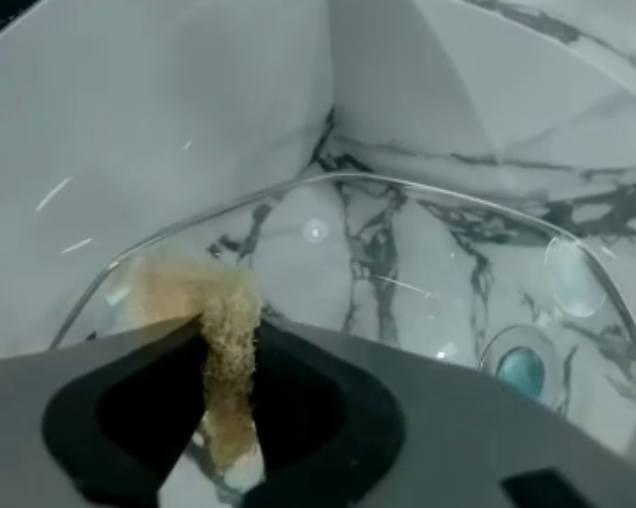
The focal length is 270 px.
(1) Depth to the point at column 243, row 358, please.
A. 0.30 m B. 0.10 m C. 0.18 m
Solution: B
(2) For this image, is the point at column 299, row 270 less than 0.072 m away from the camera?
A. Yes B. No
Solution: B
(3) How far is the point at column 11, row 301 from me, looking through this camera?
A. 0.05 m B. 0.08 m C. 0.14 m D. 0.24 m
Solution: B
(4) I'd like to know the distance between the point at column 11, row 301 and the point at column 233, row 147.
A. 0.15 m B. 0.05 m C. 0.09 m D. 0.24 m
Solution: A
